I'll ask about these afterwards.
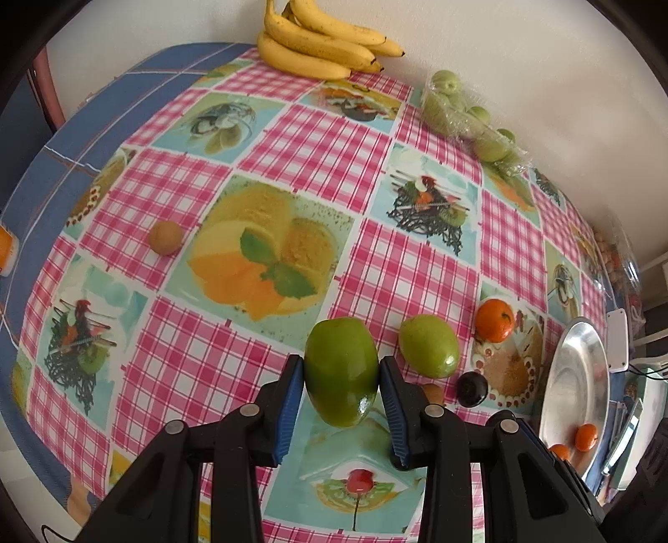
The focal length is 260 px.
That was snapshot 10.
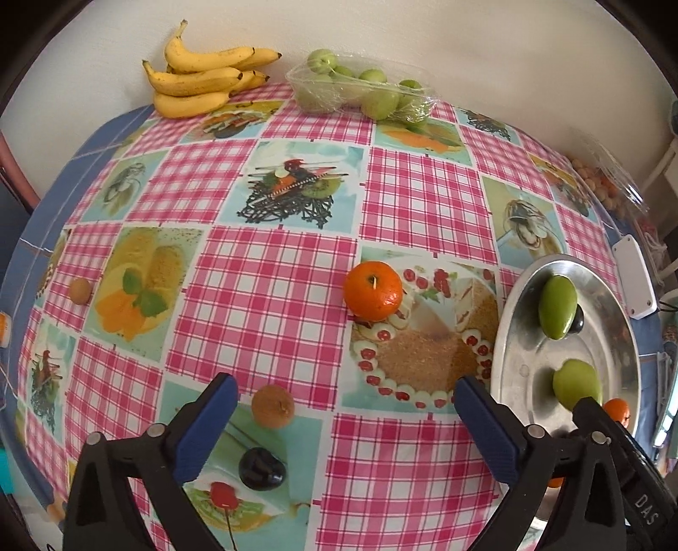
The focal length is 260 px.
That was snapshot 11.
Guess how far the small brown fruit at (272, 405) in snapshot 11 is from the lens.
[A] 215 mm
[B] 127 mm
[B]
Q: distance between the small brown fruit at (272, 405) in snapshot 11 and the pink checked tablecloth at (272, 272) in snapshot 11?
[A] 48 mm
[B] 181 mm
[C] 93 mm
[C]
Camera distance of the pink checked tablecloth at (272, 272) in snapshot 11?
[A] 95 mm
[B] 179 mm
[B]
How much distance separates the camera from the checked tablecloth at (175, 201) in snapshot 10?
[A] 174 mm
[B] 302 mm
[A]
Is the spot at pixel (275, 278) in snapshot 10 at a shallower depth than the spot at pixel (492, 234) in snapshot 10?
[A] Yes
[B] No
[A]
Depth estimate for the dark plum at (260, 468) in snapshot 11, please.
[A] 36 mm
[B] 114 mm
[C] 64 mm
[B]
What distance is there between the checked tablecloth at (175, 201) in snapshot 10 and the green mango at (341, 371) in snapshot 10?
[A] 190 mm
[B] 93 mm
[A]
